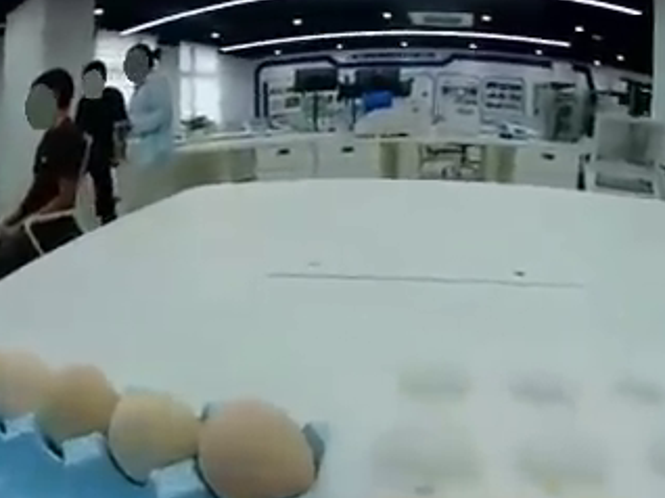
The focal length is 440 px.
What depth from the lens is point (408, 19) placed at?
524.0cm

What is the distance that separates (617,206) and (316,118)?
536.8 cm

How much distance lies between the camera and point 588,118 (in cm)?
277.2

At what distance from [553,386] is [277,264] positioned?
30.7cm

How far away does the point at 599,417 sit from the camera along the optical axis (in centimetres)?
18.5

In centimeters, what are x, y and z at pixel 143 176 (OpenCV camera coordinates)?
(-133.6, -53.4, 288.1)

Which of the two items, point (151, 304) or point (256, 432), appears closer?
point (256, 432)

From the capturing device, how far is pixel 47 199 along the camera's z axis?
68.45 inches

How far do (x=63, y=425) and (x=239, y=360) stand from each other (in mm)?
140

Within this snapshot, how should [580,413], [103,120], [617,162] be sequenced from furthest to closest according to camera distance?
[103,120], [617,162], [580,413]

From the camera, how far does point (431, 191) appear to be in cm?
80.7

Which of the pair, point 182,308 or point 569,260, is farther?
point 569,260

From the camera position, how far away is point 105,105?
9.714 ft

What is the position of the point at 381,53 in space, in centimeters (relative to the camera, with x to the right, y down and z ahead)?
(54.4, -260.3, 542.2)

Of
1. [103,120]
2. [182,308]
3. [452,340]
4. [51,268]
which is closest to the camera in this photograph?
[452,340]

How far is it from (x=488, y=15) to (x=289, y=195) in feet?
17.910

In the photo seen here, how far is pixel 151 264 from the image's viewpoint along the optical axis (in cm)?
50.5

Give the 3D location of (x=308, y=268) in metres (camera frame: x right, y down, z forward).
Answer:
(-0.024, 0.020, 0.442)

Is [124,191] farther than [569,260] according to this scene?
Yes

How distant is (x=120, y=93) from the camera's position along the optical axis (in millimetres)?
3101

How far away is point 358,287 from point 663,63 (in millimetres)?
3983

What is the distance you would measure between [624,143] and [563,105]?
0.641 m

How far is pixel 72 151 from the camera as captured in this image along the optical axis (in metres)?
1.791
